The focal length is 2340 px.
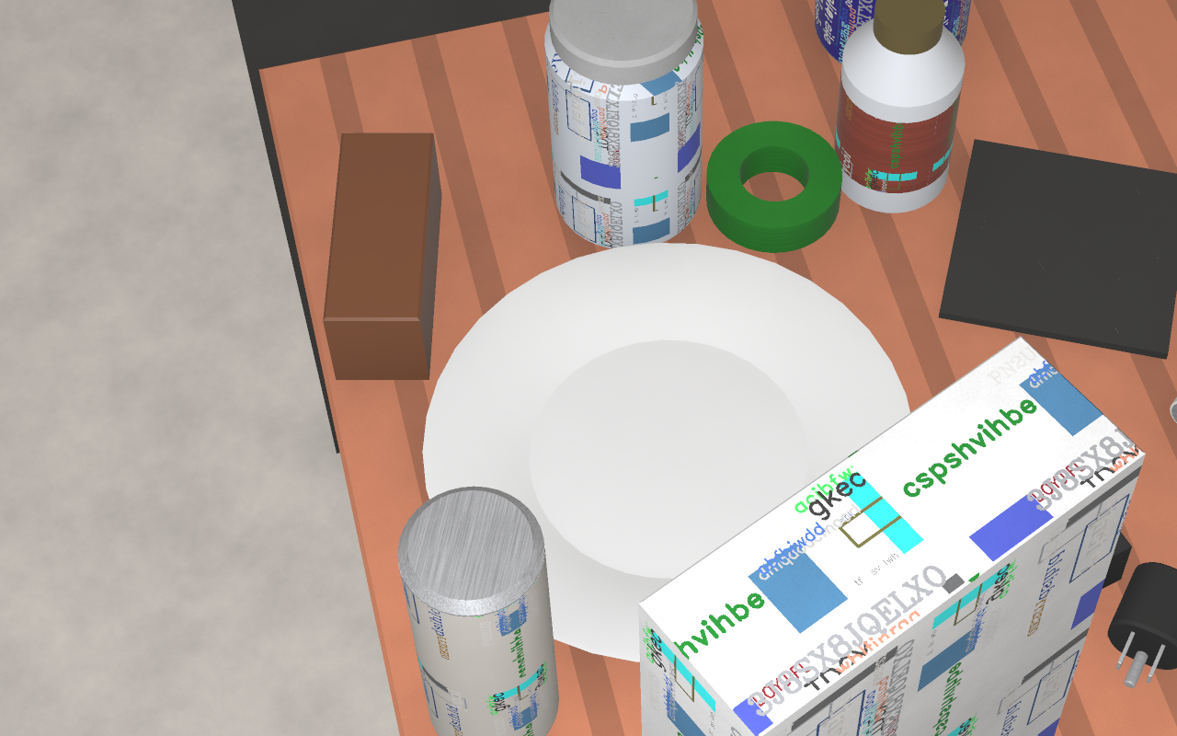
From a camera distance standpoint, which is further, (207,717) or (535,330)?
(207,717)

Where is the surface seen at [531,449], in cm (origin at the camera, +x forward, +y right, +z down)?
(101.2, -2.4, 3.5)

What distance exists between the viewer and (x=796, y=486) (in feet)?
3.27

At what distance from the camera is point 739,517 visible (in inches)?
39.00

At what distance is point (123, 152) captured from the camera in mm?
2153

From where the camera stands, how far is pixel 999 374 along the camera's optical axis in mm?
751

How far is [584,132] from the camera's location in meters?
1.00

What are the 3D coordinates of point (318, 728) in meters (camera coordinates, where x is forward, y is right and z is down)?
(1.830, -0.211, 0.281)

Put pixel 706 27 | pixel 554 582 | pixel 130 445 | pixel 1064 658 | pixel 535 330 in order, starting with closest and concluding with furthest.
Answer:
pixel 1064 658
pixel 554 582
pixel 535 330
pixel 706 27
pixel 130 445

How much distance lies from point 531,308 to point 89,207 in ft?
3.82

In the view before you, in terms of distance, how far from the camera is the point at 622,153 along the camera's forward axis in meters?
1.01

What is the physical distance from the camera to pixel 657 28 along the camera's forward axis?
0.97 metres

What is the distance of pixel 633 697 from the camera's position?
3.119 feet

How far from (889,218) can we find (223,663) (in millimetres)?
943

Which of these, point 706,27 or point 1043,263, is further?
point 706,27

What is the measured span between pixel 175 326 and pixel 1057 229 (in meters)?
1.13

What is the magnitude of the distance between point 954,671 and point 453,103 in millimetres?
464
